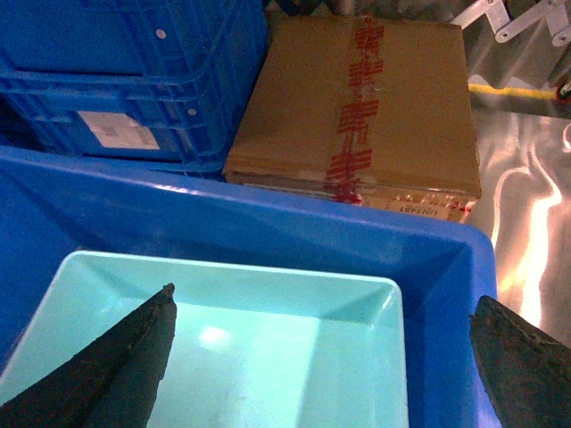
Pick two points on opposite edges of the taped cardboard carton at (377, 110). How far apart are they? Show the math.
True size ~ 38.2 cm
Endpoints: (253, 89), (474, 127)
Size in pixels = sqrt((474 - 253)**2 + (127 - 89)**2) = 224 px
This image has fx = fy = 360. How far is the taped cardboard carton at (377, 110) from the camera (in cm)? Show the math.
Distance = focal length * true size / size in pixels = 360 * 38.2 / 224 = 61.4 cm
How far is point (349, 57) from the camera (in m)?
0.69
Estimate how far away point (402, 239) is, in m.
0.28
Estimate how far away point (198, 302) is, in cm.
40.4
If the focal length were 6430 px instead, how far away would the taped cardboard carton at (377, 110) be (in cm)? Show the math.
Distance = focal length * true size / size in pixels = 6430 * 38.2 / 224 = 1096.5 cm
